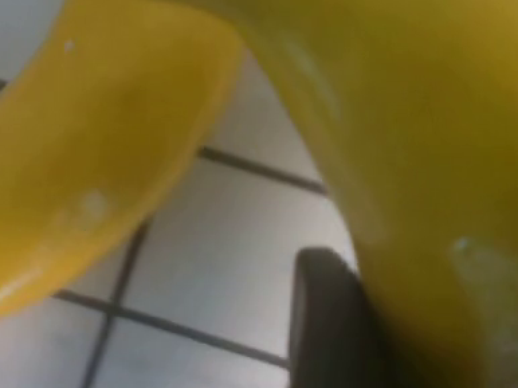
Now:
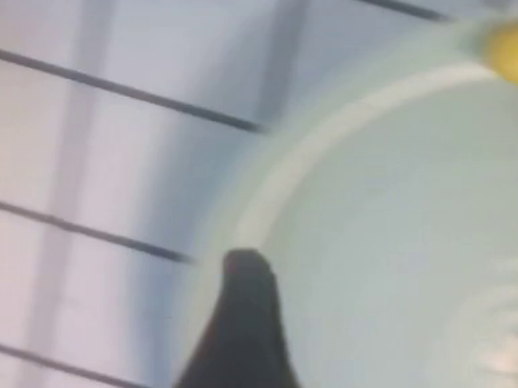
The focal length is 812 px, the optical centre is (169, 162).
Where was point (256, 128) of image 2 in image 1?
out of view
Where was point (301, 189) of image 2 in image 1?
out of view
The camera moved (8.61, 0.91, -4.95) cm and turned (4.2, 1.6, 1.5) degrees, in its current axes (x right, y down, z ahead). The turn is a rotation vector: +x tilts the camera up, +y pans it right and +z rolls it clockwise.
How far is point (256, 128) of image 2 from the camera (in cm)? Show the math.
Same point in image 1: out of view, so can't triangulate
Depth ≈ 22.3 cm
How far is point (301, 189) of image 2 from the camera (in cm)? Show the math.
Same point in image 1: out of view, so can't triangulate
Depth ≈ 21.8 cm
